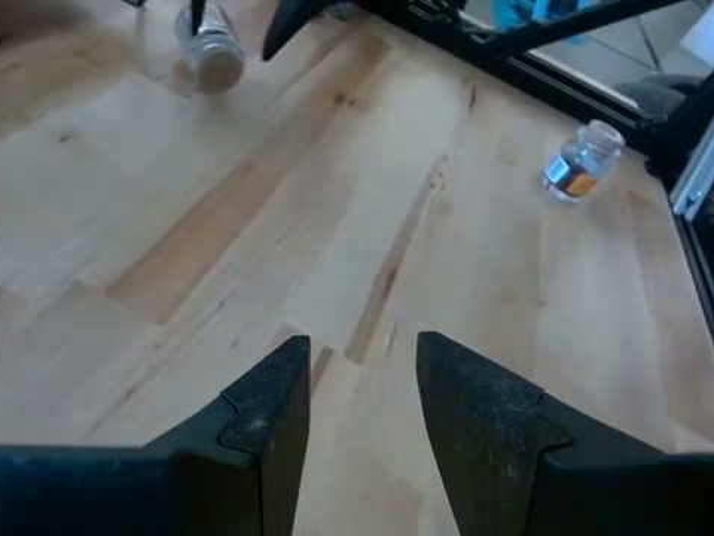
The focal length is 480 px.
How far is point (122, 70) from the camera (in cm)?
32.2
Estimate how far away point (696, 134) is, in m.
0.501
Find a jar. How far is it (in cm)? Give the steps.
Location: (583, 161)
Endpoints: (565, 142), (602, 179)
Apparent size = √((602 - 565)² + (179 - 142)²) = 52 px
Real size ≈ 4.3 cm
Depth = focal length × real size / apparent size = 480 × 4.3 / 52 = 39.7 cm
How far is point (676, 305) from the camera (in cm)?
35.7
